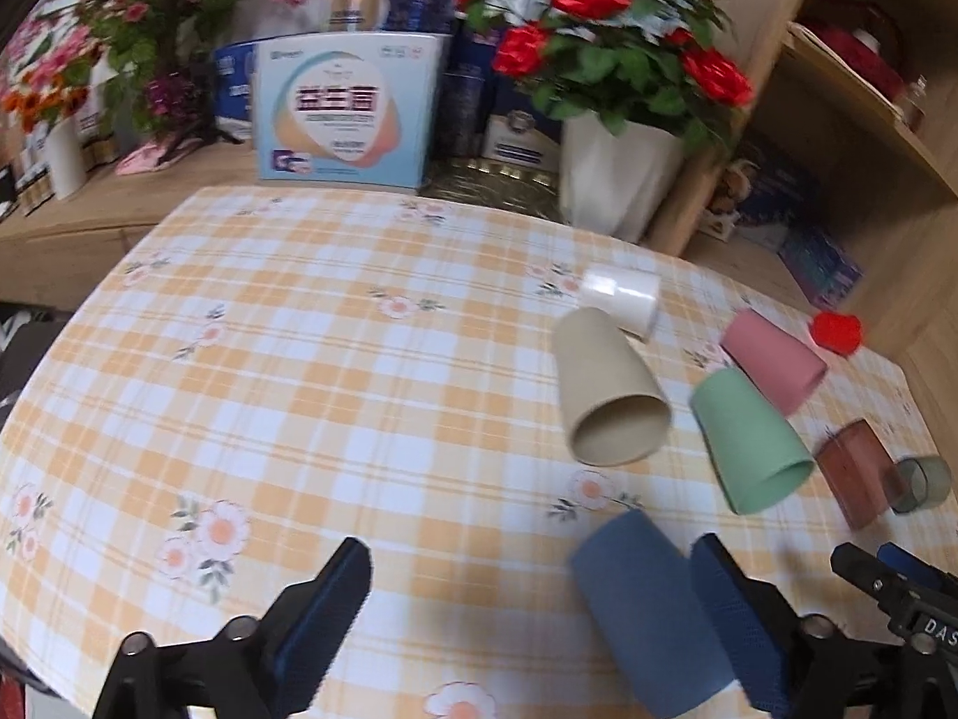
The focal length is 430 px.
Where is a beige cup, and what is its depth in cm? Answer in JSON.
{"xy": [633, 432], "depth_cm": 30.2}
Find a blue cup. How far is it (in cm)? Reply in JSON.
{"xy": [633, 577], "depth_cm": 19.7}
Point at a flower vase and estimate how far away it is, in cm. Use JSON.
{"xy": [614, 180], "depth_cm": 45.9}
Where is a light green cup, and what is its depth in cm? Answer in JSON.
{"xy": [761, 461], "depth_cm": 26.1}
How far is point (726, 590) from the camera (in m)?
0.09
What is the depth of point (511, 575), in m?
0.24
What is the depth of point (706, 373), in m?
0.39
